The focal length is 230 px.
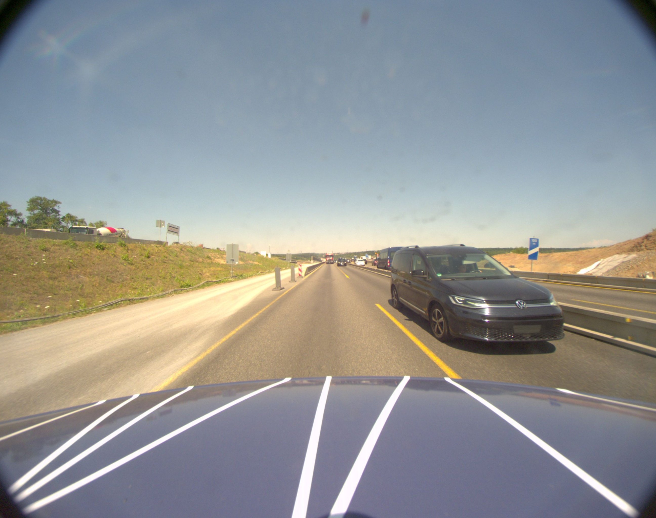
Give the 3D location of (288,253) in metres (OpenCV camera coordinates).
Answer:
(-10.13, -1.92, 56.58)

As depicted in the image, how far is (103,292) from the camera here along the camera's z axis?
1210cm

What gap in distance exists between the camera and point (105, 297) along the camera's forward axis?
465 inches

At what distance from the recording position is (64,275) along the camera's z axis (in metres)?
11.6

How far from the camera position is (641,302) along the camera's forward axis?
753cm

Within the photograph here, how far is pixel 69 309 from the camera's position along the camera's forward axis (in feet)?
31.3

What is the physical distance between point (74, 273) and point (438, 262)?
17.6 m

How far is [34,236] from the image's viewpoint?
12.8 m

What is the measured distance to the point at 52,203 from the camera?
65.8 m

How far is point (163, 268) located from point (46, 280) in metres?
7.91

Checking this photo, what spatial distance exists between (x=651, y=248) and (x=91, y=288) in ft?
189

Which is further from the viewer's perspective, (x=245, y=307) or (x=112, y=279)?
(x=112, y=279)

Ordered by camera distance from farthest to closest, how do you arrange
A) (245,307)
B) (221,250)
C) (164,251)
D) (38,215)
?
(38,215) → (221,250) → (164,251) → (245,307)

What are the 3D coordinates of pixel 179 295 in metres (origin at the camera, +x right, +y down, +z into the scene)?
(-8.36, 1.90, 12.88)

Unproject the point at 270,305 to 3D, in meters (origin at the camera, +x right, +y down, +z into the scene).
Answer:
(-2.20, 1.66, 8.62)

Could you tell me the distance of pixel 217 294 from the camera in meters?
12.4

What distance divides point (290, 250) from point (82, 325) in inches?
1970

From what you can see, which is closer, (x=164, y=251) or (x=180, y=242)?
(x=164, y=251)

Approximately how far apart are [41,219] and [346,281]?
93734 mm

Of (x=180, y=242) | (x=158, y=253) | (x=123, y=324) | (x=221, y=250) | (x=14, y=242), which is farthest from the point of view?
(x=221, y=250)

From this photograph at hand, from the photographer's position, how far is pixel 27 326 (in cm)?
662

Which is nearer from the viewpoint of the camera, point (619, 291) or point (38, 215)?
point (619, 291)

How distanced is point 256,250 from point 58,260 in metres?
46.2
